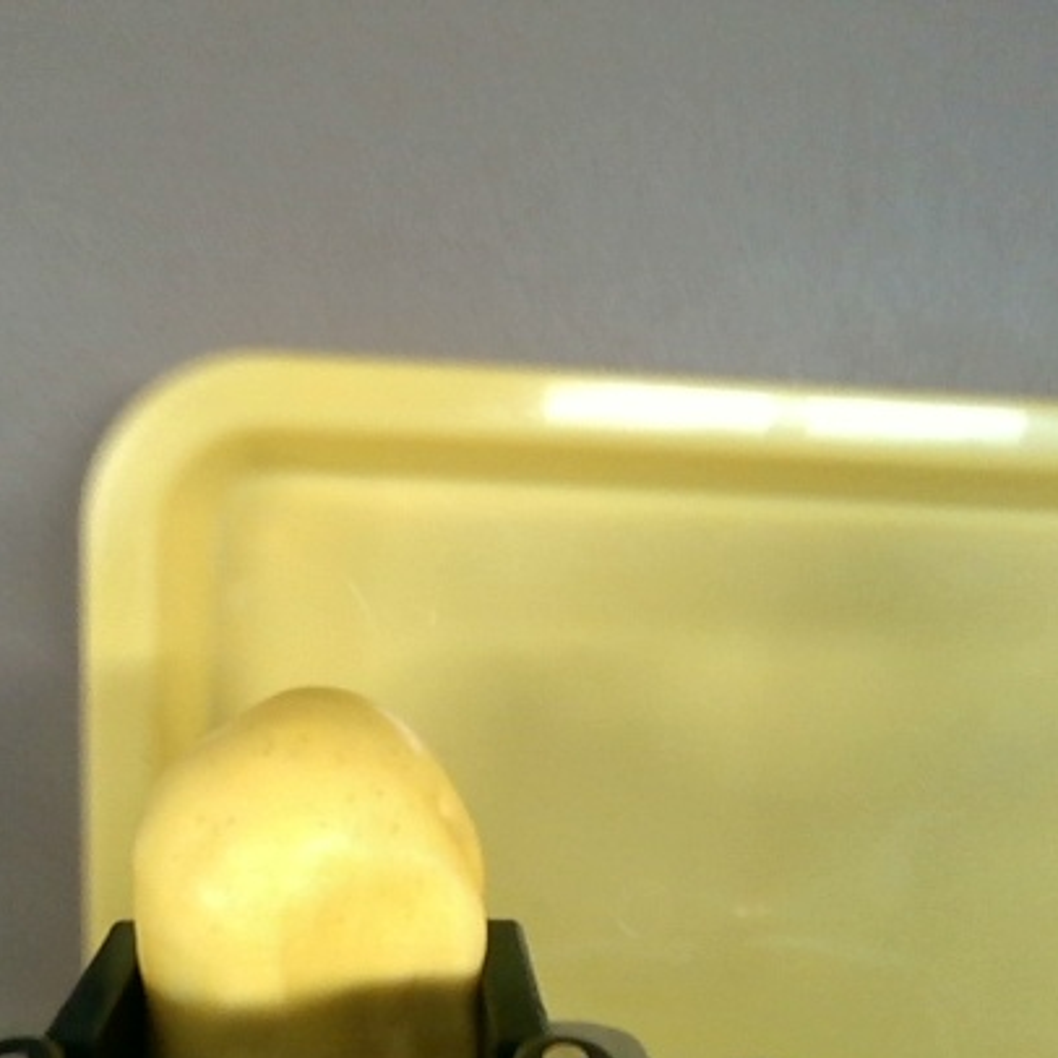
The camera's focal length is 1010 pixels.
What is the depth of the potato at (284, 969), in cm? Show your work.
Physical size ≈ 4.5 cm
Opposite edges: (142, 969), (480, 969)
Size in pixels = 480 - 142 = 338 px
Depth = focal length * physical size / size in pixels = 1010 * 4.5 / 338 = 13.4 cm
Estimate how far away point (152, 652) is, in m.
0.222
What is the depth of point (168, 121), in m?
0.209
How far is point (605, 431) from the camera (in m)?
0.218
